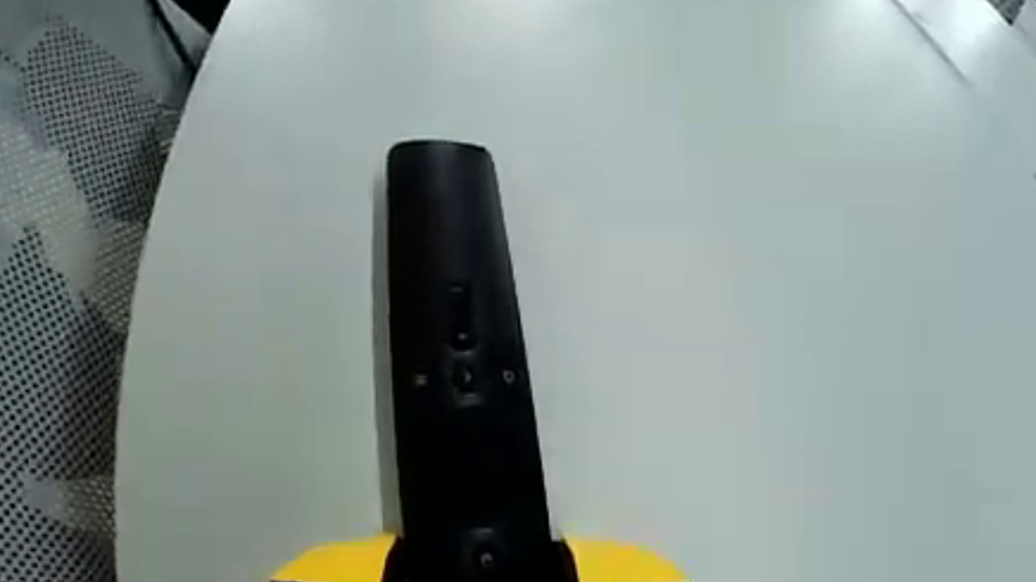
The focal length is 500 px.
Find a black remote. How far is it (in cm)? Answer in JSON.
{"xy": [481, 552], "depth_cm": 10.9}
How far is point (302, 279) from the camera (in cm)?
16.1
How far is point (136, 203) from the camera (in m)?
0.19
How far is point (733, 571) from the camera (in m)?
0.12
